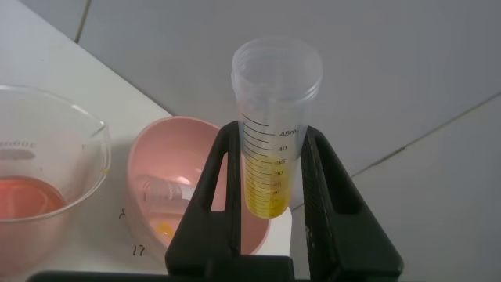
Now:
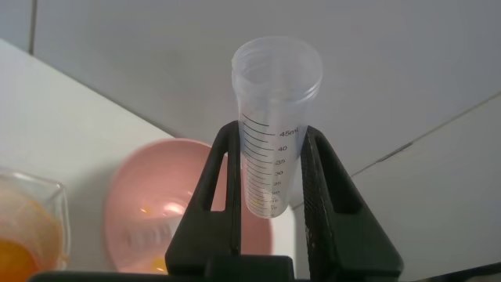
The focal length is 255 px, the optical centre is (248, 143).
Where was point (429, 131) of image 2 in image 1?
[418, 137]
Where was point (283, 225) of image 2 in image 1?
[283, 224]
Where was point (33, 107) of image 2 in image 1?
[73, 84]
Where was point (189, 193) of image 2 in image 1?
[197, 169]
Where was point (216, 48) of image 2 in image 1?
[233, 47]
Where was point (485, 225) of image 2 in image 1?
[477, 241]
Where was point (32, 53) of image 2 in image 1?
[77, 42]
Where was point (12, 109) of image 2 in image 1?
[57, 83]
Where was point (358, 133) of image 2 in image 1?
[353, 134]
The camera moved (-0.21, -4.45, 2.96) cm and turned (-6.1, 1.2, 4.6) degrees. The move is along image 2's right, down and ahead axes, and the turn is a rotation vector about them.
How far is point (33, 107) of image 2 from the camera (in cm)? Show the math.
Same point in image 1: (73, 84)
Lens distortion: small
With the camera's turn undone = (73, 84) rotated by (6.1, -1.2, -4.6) degrees = (54, 69)
Parallax in y = 69 - 107 = -38 px
Pixels from centre = 69 - 143 = -74 px
Depth = (focal length · move down - pixels from centre · move ahead) / parallax = (255 · (-4.45) - (-74) · 2.96) / (-38) = (-1134.75 - (-219.04)) / (-38) = -915.71 / (-38) = 24.1 cm
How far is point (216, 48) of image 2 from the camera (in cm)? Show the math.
Same point in image 1: (233, 47)
Lens distortion: small
With the camera's turn undone = (233, 47) rotated by (6.1, -1.2, -4.6) degrees = (218, 16)
Parallax in y = 16 - 48 = -32 px
Pixels from centre = 16 - 143 = -127 px
Depth = (focal length · move down - pixels from centre · move ahead) / parallax = (255 · (-4.45) - (-127) · 2.96) / (-32) = (-1134.75 - (-375.92)) / (-32) = -758.83 / (-32) = 23.7 cm
